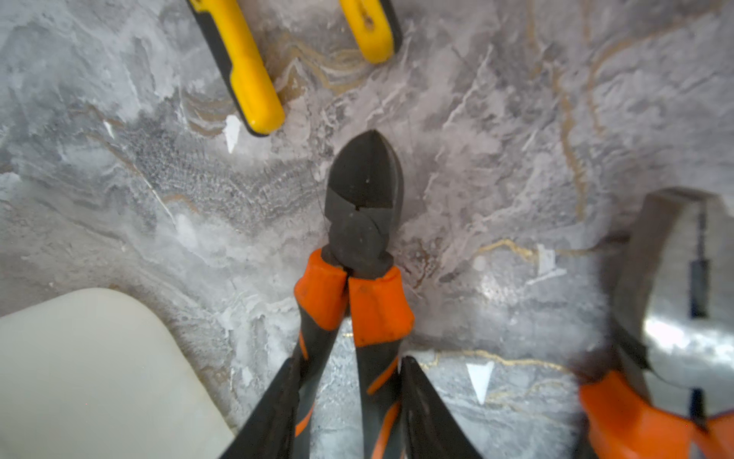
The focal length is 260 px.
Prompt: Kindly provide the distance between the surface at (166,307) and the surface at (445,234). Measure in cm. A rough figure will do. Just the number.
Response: 14

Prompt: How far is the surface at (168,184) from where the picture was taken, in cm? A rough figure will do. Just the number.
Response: 11

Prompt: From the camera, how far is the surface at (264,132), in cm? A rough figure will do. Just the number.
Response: 8

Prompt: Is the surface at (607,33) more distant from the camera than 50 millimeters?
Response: Yep

